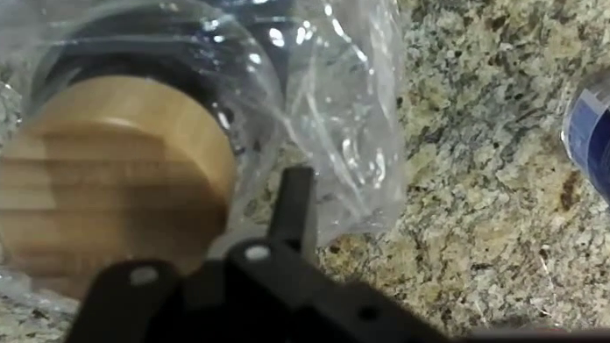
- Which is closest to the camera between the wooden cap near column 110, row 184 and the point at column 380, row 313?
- the point at column 380, row 313
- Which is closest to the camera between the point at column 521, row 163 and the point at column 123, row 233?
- the point at column 123, row 233
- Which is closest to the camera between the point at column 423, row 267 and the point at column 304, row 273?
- the point at column 304, row 273
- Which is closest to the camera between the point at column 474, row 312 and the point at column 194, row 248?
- the point at column 194, row 248
